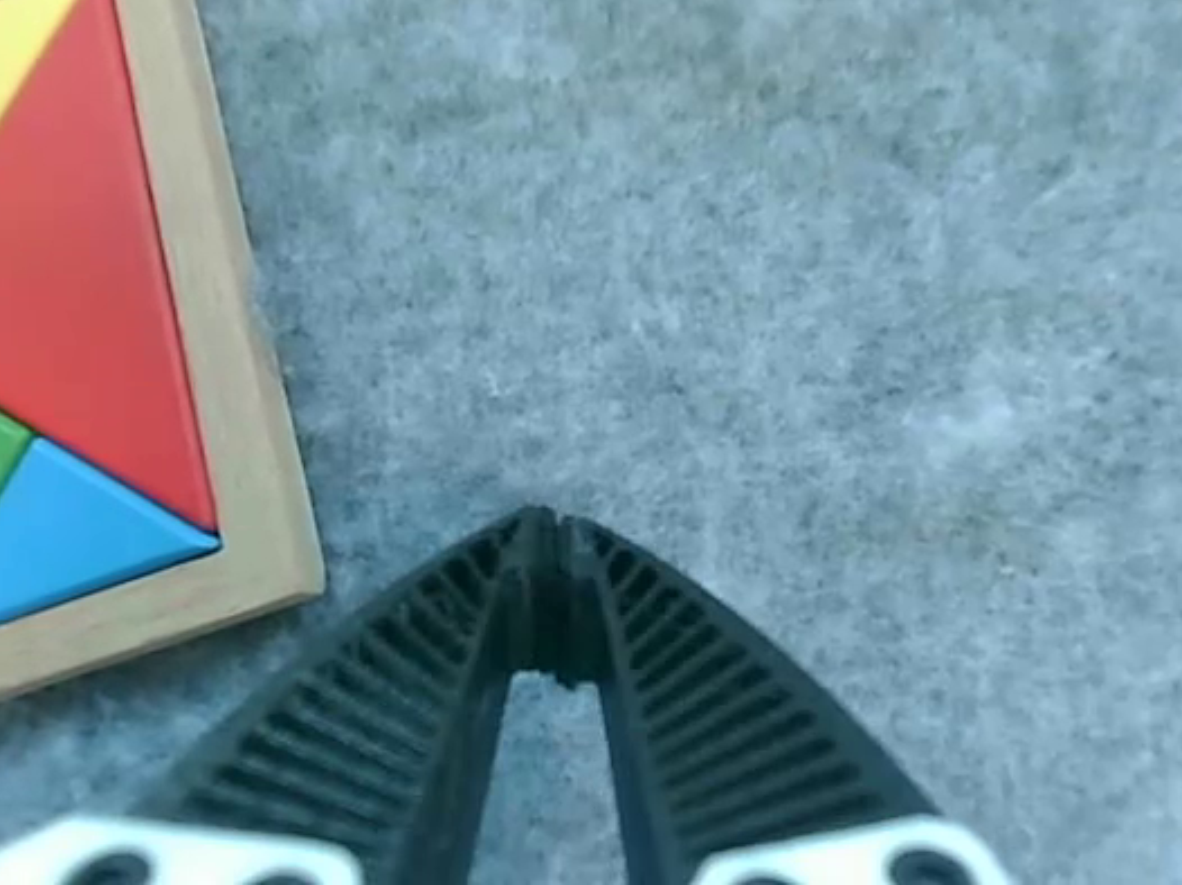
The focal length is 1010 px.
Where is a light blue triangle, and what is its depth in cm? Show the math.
Position in the image: (66, 535)
Edge pixels: (21, 458), (69, 598)
Size in pixels = √((69 - 21)² + (598 - 458)²) = 148 px
True size ≈ 2.2 cm
Distance from the camera = focal length × true size / size in pixels = 1010 × 2.2 / 148 = 15.0 cm
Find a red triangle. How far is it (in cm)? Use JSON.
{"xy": [32, 299], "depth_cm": 15.5}
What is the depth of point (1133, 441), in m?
0.137
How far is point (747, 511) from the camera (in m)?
0.142
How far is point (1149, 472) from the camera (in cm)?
13.6
